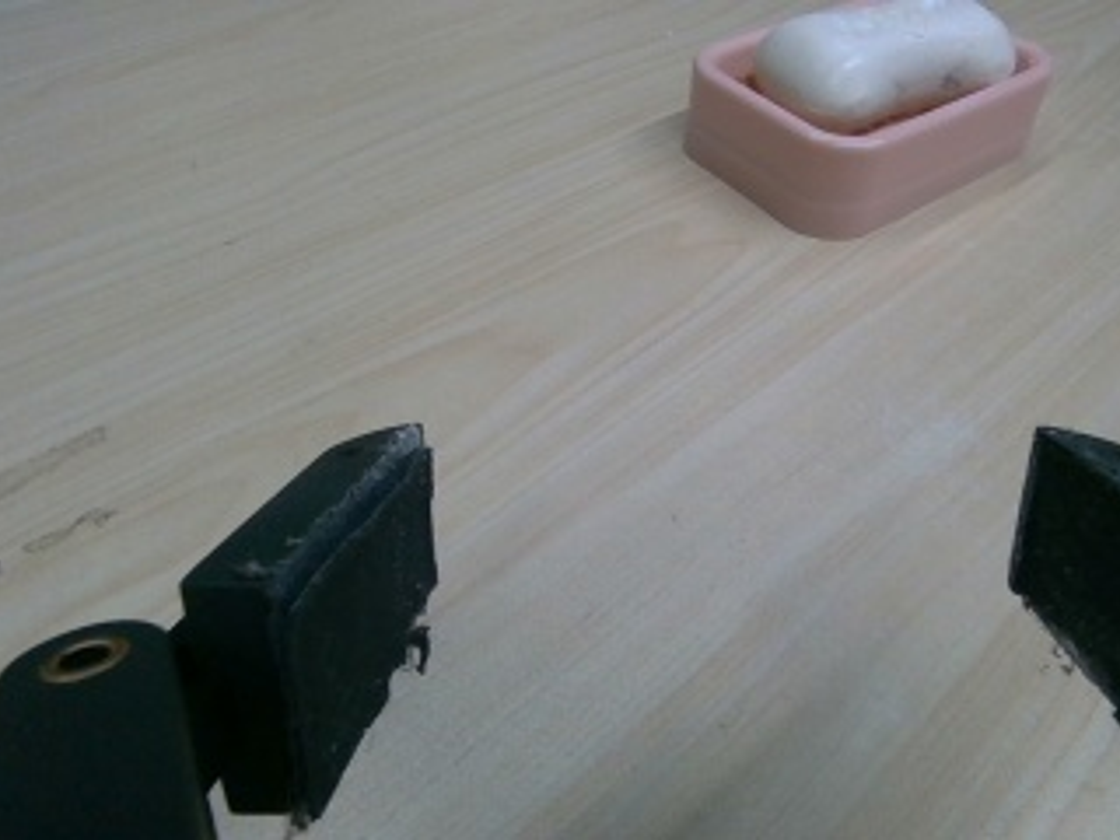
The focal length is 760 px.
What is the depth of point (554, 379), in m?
0.212
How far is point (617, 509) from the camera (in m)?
0.186
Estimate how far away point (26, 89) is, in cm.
29.9
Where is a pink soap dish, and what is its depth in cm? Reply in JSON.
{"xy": [834, 183], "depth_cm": 24.4}
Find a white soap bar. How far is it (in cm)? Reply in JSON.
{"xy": [862, 64], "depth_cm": 24.3}
